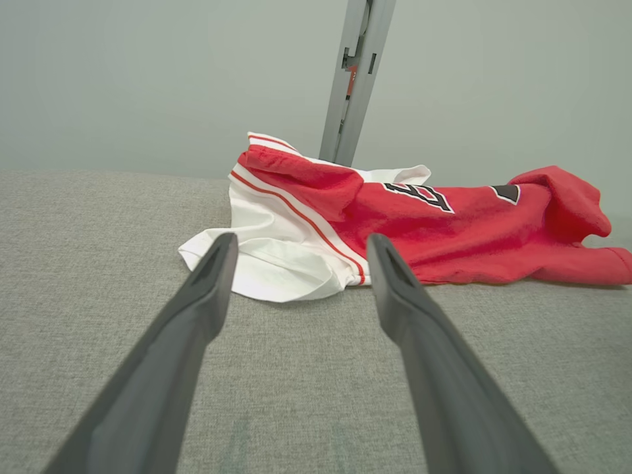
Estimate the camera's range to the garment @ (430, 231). Roughly 27.8 centimetres from the viewpoint.
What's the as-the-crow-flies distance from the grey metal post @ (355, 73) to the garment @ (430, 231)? The distance is about 43.6 centimetres.
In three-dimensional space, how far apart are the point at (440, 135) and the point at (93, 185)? Approximately 64.9 centimetres.
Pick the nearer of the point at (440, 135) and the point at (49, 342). The point at (49, 342) is the nearer one.
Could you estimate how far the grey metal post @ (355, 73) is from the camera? The depth is 59.3 centimetres.
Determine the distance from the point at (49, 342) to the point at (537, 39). It comes to 84.9 centimetres.
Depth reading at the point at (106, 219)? Estimated at 26.1 centimetres.
